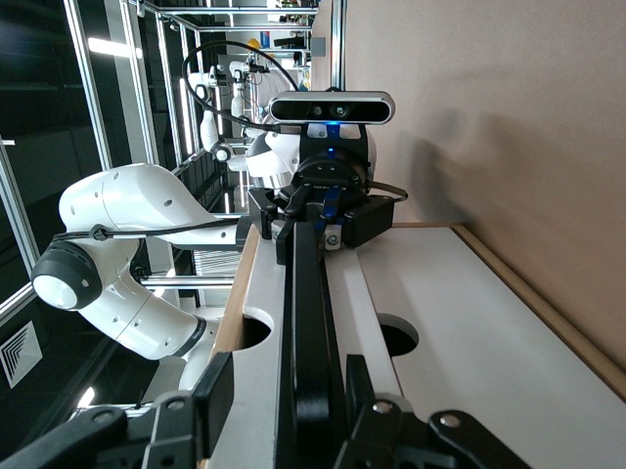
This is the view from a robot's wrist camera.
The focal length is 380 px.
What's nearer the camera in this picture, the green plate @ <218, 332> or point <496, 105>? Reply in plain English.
I'd need a view that shows the green plate, and this one doesn't.
